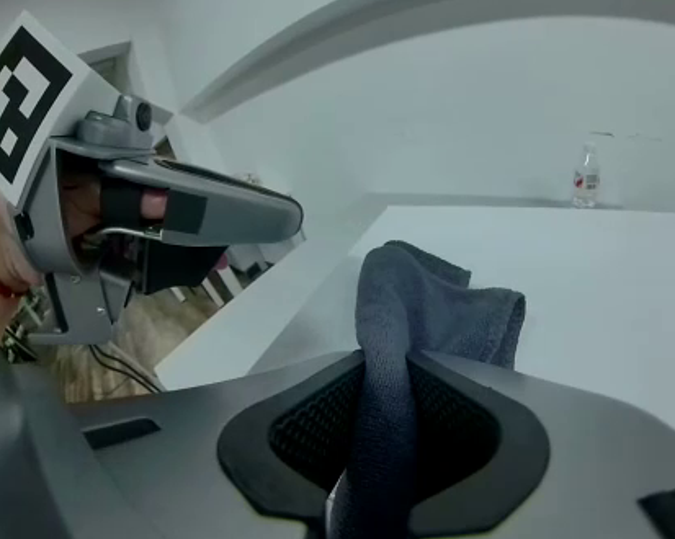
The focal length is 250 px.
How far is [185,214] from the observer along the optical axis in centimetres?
10.6

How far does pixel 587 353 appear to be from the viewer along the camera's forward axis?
0.089 m

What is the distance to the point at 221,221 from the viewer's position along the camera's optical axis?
116 mm

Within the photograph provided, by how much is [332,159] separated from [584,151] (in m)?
0.998

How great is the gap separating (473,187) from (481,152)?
5.19 inches

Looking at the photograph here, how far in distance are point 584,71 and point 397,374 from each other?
0.866 m

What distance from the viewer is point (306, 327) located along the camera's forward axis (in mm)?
189

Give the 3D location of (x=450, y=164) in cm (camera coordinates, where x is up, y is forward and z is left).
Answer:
(37.4, 76.1, -39.6)

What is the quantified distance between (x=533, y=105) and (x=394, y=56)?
49.5 cm

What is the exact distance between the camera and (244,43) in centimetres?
81.3

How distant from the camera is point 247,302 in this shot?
65.4 centimetres

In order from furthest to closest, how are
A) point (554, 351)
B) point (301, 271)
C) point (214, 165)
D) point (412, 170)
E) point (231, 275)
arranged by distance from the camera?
point (214, 165) → point (231, 275) → point (412, 170) → point (301, 271) → point (554, 351)

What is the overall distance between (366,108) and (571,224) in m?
0.902

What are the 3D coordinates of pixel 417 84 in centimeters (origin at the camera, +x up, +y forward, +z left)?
(62.3, 65.4, -24.8)

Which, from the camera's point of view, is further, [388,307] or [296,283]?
[296,283]

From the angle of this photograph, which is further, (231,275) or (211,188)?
(231,275)

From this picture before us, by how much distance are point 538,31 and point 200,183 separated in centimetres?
86.5

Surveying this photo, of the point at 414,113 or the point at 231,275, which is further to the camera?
the point at 231,275

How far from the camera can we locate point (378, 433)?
99 millimetres

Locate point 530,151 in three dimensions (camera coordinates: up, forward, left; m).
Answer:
(0.358, 0.555, -0.588)

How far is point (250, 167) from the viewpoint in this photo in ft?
5.190

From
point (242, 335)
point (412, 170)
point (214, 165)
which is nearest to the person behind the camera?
point (242, 335)

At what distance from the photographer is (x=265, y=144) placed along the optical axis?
1.346m
